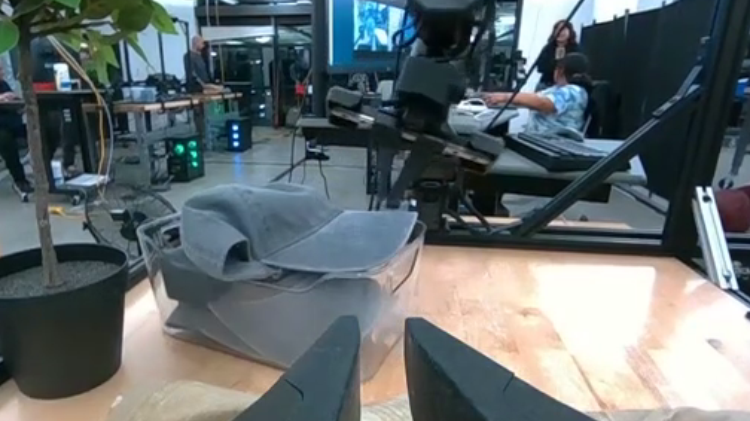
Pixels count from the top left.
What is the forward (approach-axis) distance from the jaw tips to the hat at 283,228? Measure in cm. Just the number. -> 32.1
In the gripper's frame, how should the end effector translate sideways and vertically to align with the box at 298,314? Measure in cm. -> 3.7 left; 12.3 down
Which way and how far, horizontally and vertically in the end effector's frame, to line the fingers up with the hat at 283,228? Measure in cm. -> 5.5 left; 7.8 down
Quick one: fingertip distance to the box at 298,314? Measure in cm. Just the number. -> 27.3
